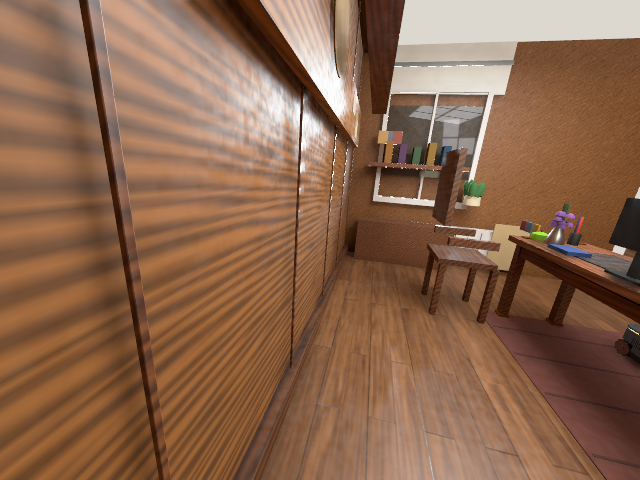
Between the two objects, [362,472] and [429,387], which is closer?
[362,472]

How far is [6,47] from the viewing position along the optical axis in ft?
0.780

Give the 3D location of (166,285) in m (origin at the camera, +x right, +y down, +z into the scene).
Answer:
(-0.300, 0.089, 0.469)

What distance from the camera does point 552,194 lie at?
3.126 meters

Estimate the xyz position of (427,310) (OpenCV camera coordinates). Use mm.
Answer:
(1047, 687, 2338)

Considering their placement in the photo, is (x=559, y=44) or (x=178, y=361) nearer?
(x=178, y=361)

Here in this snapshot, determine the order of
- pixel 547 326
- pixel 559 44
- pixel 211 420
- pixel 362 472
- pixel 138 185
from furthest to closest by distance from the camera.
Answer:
pixel 559 44, pixel 547 326, pixel 362 472, pixel 211 420, pixel 138 185

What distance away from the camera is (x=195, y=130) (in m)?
0.492

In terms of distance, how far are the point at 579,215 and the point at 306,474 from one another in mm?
4232

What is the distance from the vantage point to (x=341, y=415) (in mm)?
1266

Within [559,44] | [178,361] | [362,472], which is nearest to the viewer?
[178,361]

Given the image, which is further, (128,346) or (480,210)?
(480,210)

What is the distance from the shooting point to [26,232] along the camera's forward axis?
26.8cm

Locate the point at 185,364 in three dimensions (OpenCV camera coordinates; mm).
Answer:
(-309, 286, 551)

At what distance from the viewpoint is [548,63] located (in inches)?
110.72

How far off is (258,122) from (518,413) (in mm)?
1962

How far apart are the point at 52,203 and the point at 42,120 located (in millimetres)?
92

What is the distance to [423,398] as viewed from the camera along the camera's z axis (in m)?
1.398

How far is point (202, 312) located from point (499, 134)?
3.919 m

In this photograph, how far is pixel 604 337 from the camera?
2092mm

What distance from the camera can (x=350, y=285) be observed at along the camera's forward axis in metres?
2.747

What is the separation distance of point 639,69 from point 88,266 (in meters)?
4.900

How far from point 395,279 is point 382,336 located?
1.200 metres
